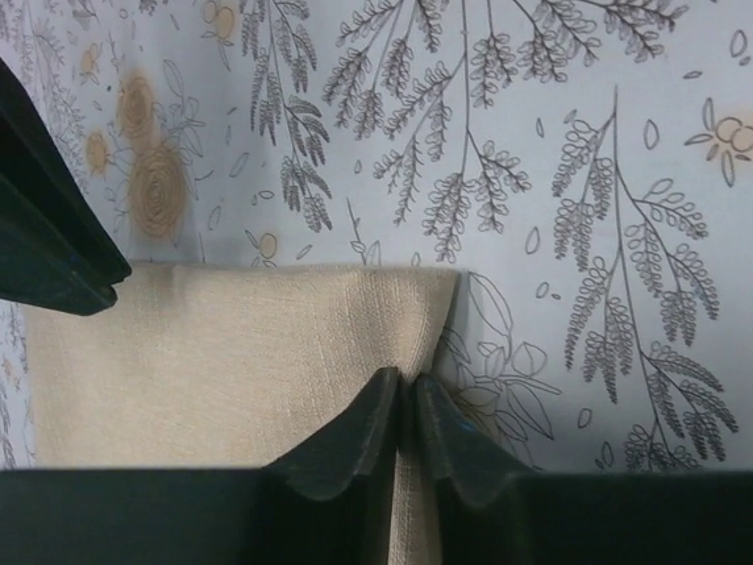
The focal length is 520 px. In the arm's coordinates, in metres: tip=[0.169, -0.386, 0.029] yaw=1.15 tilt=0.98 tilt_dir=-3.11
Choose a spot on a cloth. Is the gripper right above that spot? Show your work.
Cloth: pixel (212, 366)
Spot straight below the gripper: (406, 381)
Error right in the image ≈ -0.087 m
Error up in the image ≈ -0.001 m
Image right, in the arm's axes = (cos(yaw), sin(yaw)) = (cos(1.15), sin(1.15)) = (0.408, 0.913)
Image up, in the arm's axes = (-sin(yaw), cos(yaw)) = (-0.913, 0.408)
Move = error right × image right + error up × image up = -0.087 × (0.408, 0.913) + (-0.001) × (-0.913, 0.408) = (-0.035, -0.080) m
New position = tip + move = (0.169, -0.386) + (-0.035, -0.080) = (0.134, -0.466) m
Length of the move = √((-0.035)² + (-0.080)²) = 0.087 m
Lined up (within 0.02 m)? 0.087 ≥ 0.02, so no
